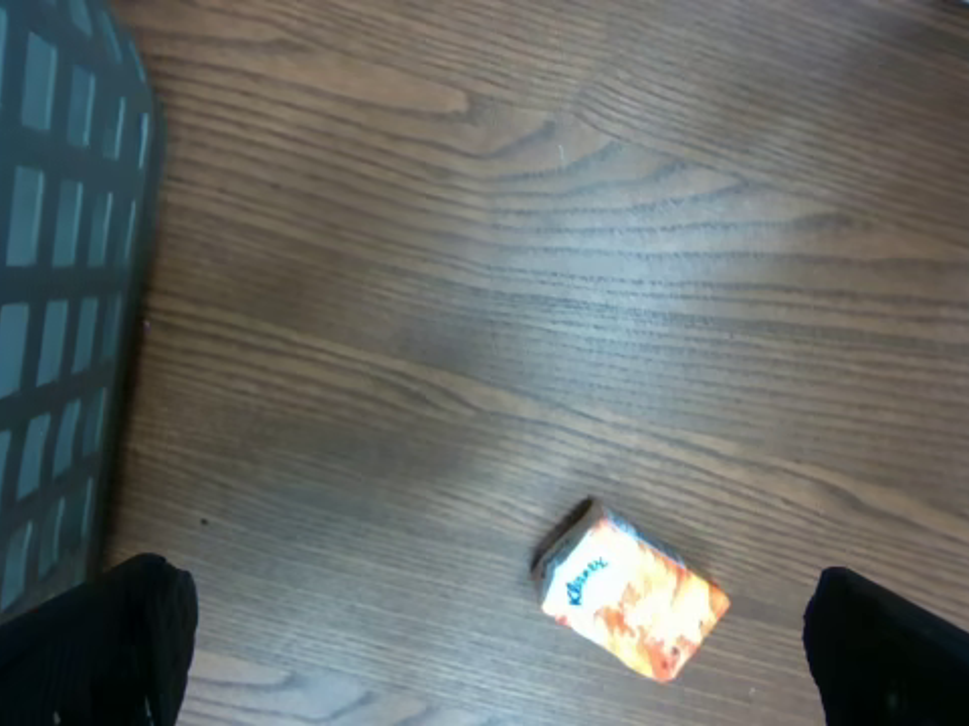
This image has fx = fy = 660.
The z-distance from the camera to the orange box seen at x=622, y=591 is 11.6 in.
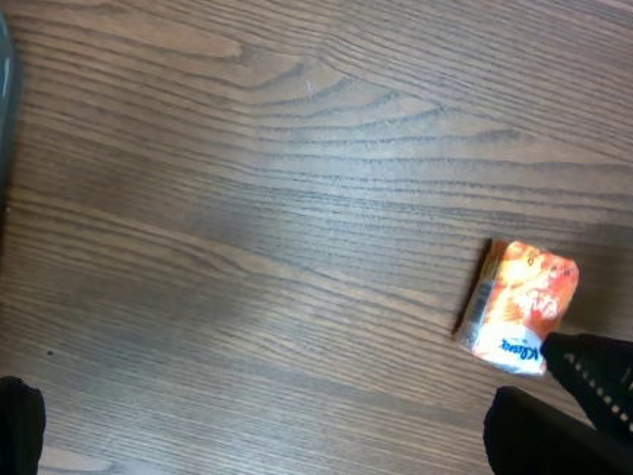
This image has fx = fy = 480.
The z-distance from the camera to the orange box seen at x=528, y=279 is 11.3 in.
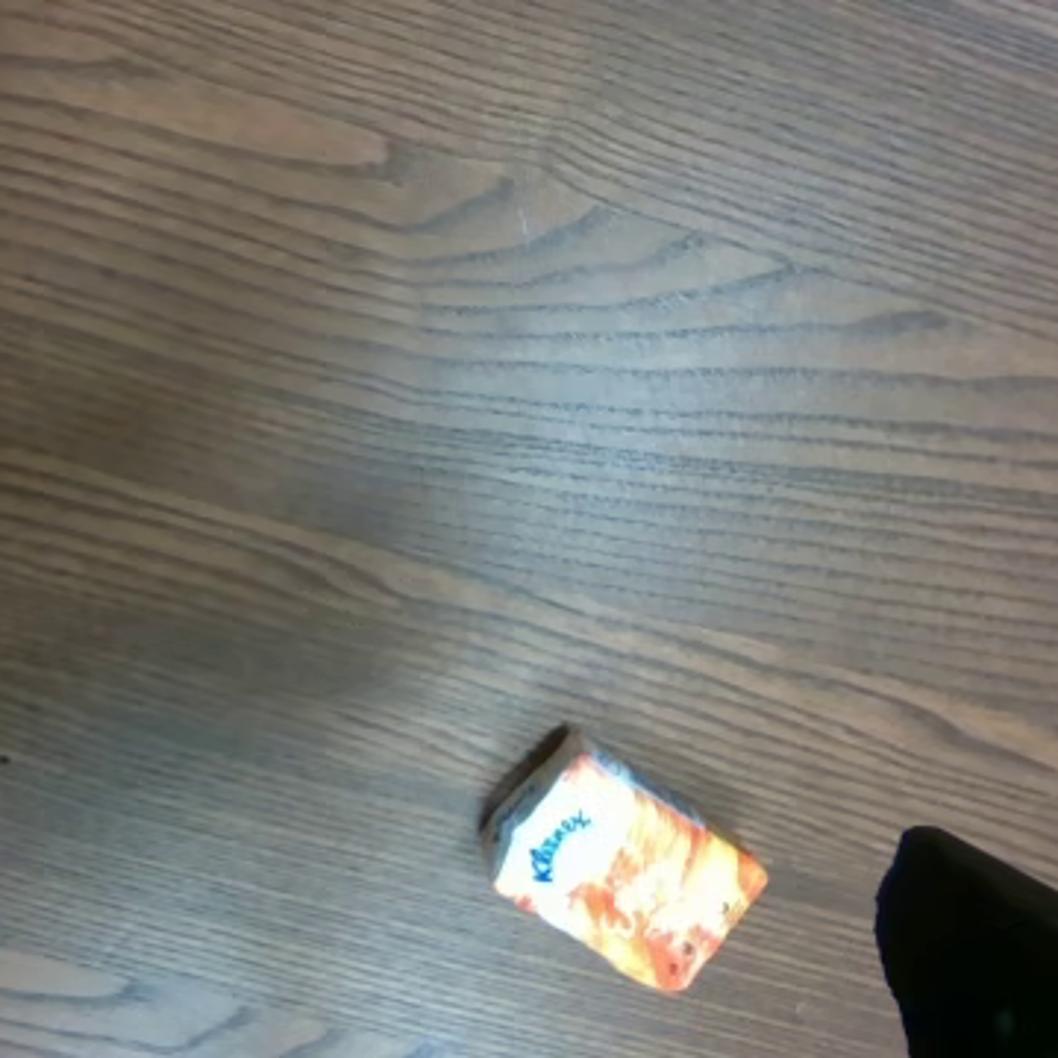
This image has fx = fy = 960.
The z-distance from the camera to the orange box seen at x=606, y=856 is 11.6 in.
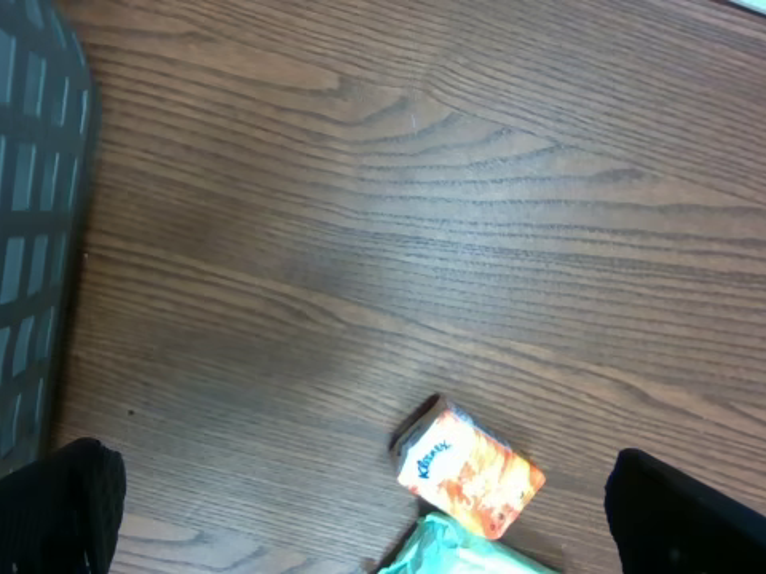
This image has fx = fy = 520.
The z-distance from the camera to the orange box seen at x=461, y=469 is 11.6 in.
